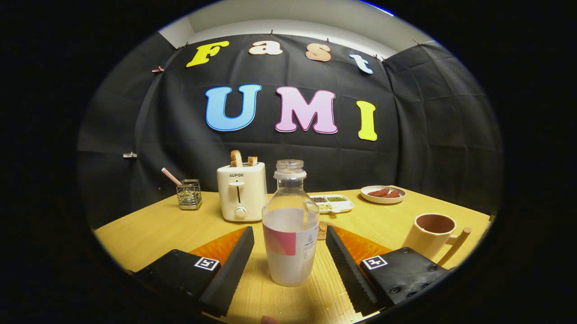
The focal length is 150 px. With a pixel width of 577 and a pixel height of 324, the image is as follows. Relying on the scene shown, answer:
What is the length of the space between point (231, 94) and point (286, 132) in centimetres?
38.4

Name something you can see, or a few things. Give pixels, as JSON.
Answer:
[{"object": "table", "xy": [149, 229]}]

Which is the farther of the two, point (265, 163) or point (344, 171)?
point (344, 171)

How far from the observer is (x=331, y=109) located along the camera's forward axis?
764 mm

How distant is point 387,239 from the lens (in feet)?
0.75

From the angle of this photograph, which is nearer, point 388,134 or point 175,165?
point 175,165

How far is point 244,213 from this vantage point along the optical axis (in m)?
0.32

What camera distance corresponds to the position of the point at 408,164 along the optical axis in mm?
849

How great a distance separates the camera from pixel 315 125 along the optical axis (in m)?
0.75

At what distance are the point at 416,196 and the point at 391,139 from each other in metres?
0.62

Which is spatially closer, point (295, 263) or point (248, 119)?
point (295, 263)

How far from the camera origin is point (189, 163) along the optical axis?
610 millimetres

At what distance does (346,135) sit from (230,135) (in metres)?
0.63

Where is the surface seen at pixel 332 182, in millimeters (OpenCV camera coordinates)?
(219, 90, 784)

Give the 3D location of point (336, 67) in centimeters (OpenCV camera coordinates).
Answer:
(31.1, -81.1, 77.4)

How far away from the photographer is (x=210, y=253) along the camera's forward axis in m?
0.08

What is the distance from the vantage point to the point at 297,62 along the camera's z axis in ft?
2.34

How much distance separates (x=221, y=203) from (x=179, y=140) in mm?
550
